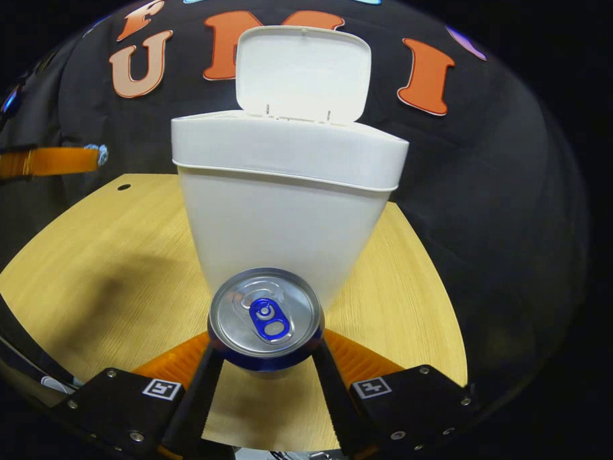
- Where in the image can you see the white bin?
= column 283, row 214
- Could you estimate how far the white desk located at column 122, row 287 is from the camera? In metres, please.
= White desk not found
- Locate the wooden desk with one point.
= column 115, row 261
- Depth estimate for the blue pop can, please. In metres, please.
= 0.10
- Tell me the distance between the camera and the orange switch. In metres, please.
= No orange switch in view
